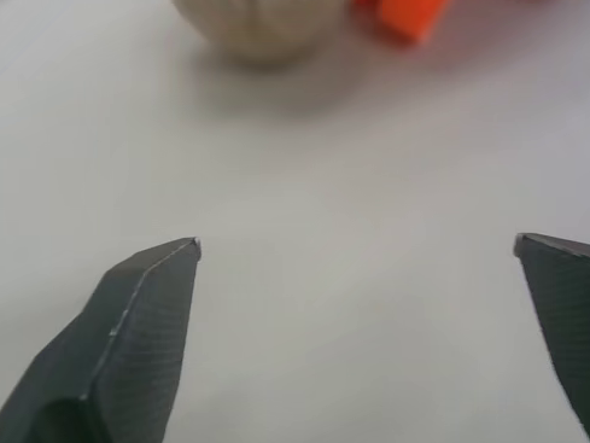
What's the additional depth of the spot at (182,312) compared with the spot at (103,388)? -> Roughly 31mm
How far into the scene is the spot at (71,353), counting from the camera? -> Roughly 61mm
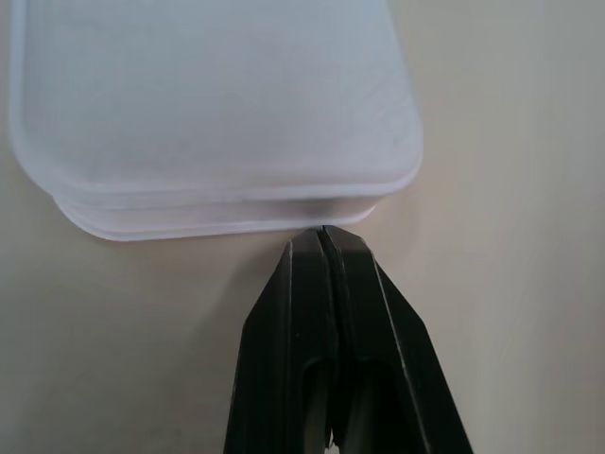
How far into the scene is the spot at (111,97), counting from the camera? -> Roughly 75mm
